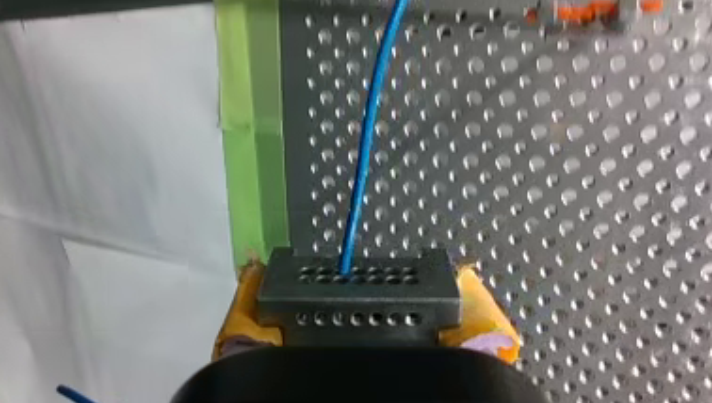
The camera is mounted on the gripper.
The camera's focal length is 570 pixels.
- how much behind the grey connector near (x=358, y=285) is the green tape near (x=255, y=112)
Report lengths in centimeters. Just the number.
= 29.1
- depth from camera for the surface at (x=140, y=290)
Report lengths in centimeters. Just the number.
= 49.5
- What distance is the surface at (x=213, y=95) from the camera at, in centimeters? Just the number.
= 41.9
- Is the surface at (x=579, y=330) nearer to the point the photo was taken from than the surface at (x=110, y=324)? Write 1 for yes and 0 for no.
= 1
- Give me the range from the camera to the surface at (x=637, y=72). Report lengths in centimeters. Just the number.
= 32.3
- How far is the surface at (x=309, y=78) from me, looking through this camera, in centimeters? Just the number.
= 39.0
